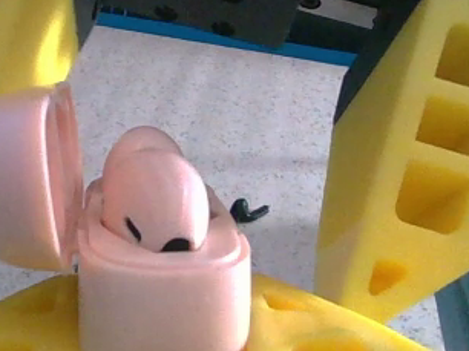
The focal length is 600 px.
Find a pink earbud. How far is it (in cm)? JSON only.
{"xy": [157, 201], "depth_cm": 6.7}
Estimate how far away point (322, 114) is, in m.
0.57
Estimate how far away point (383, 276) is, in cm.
9.4
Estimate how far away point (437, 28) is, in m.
0.10
